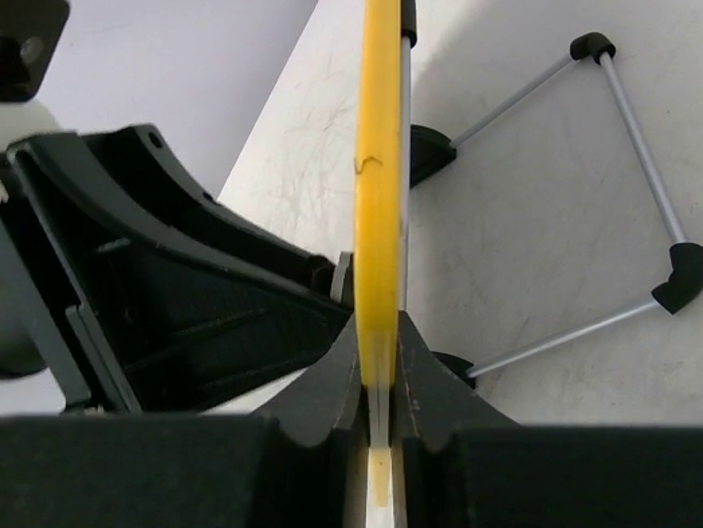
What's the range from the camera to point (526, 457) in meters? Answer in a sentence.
Its depth is about 0.031 meters.
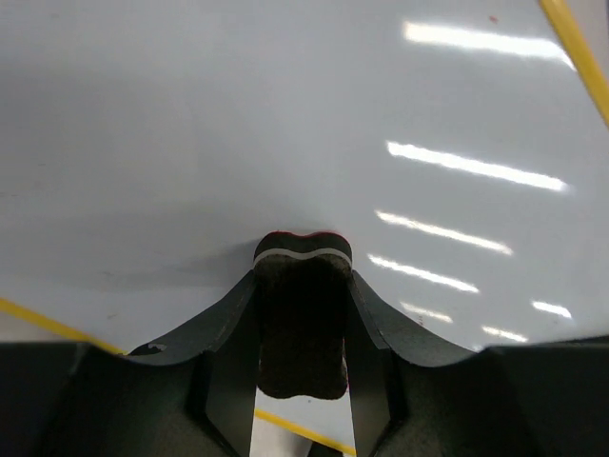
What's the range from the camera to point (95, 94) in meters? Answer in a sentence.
Its depth is about 0.100 meters.
